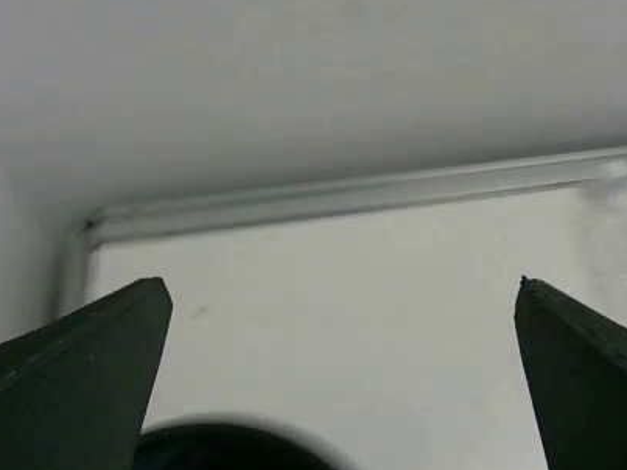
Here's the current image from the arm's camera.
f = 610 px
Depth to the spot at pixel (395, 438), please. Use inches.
20.9

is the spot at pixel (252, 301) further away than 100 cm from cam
no

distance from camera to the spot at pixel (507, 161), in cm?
70.0

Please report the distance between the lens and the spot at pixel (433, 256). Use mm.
624

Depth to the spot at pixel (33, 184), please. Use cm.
67.6

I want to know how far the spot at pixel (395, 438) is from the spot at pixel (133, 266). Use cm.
31.0

